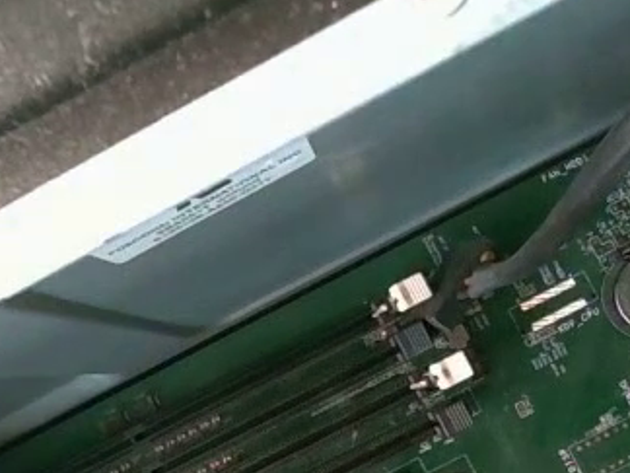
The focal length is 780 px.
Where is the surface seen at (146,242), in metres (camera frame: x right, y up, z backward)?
(-0.022, -0.001, -0.101)

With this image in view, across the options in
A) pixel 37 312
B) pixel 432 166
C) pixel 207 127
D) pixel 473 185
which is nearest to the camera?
pixel 207 127

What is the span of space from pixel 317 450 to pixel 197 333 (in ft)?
0.139

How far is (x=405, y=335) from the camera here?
17.8cm

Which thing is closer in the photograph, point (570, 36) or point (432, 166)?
point (570, 36)

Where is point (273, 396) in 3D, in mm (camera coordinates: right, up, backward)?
(-11, -41, -194)

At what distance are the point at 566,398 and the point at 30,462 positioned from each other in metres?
0.140

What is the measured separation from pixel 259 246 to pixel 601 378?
0.104 metres

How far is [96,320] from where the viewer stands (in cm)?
12.4

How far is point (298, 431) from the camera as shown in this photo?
0.632 ft

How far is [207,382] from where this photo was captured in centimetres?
19.7

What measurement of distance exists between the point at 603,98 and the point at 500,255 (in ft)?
0.164

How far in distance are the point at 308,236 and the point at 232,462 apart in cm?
7.4

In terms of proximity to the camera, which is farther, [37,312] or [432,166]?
[432,166]

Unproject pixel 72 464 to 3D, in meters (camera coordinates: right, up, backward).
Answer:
(-0.063, -0.059, -0.196)

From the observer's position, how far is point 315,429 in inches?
7.56

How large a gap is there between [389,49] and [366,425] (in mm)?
151

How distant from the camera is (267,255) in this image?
0.484 feet

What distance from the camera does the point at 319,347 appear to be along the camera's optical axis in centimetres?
19.5

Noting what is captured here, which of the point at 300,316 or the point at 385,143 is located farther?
the point at 300,316

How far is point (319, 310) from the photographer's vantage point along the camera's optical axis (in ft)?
0.651

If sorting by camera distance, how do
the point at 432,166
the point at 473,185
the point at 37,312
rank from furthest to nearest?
1. the point at 473,185
2. the point at 432,166
3. the point at 37,312

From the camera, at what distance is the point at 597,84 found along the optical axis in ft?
0.487
